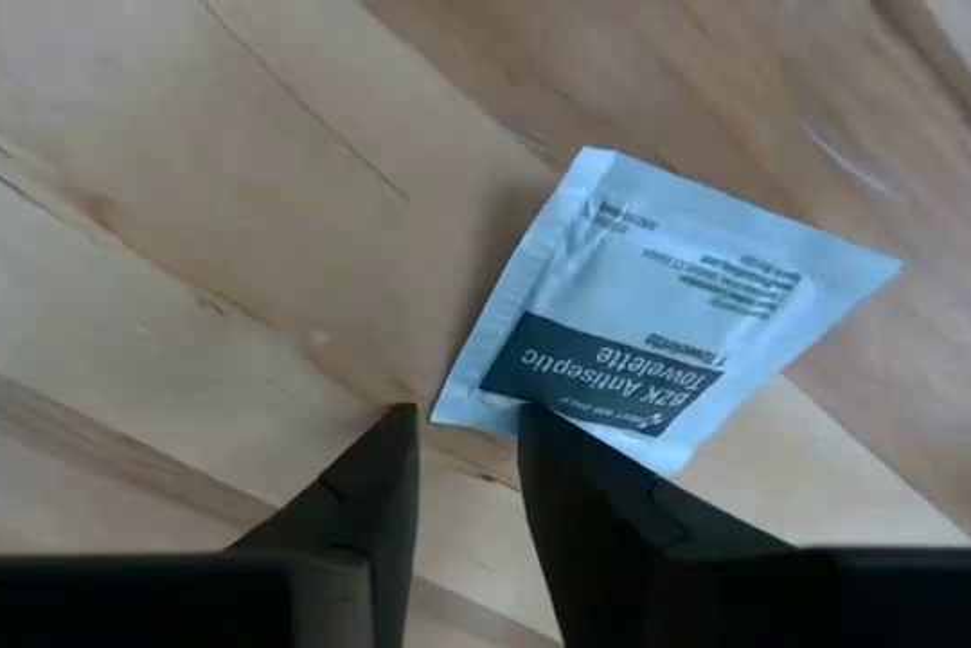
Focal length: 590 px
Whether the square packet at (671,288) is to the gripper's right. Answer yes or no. yes
